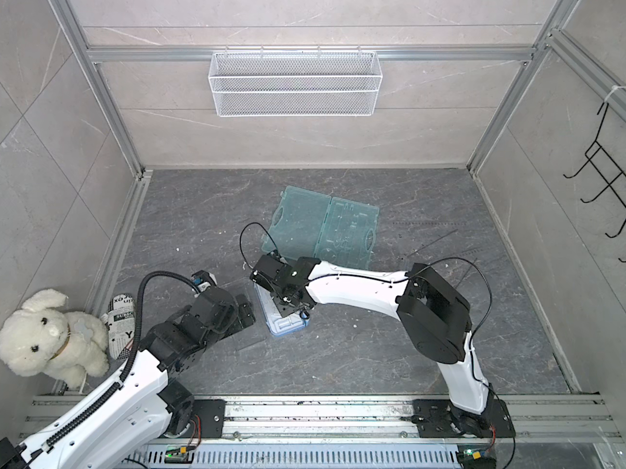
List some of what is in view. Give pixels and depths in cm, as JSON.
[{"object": "aluminium base rail", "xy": [248, 419], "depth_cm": 76.5}, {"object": "white plush bear toy", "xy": [77, 347], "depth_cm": 76.2}]
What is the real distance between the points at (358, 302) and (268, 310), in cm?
37.5
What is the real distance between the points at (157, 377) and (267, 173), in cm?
78.9
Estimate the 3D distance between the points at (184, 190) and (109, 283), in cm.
36.1
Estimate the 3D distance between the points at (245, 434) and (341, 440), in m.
0.20
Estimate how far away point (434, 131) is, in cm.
116.2
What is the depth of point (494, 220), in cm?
115.3
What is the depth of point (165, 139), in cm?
117.4
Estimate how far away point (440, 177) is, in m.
1.21
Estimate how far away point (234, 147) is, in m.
1.20
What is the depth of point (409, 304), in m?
0.50
